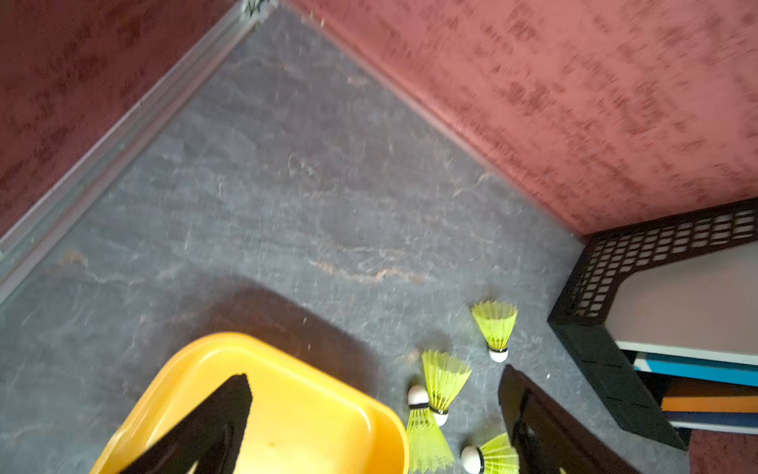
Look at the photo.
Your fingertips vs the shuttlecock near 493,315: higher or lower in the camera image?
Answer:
lower
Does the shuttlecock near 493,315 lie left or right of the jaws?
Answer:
right
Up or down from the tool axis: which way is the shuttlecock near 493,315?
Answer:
down
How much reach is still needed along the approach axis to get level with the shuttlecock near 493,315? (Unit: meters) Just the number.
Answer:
0.239
